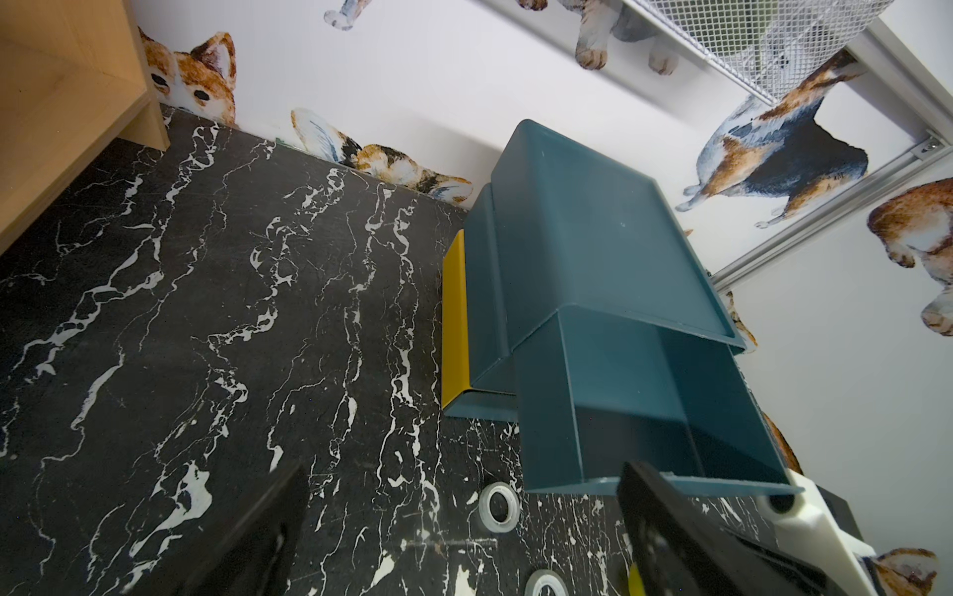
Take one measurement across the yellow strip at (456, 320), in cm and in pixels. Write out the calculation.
Actual size: about 19.2 cm
Edges: (456, 235), (456, 397)
Apparent size = 397 - 235 = 162 px
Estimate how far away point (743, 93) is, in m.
0.48
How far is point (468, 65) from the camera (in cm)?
43.7
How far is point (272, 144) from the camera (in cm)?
47.2
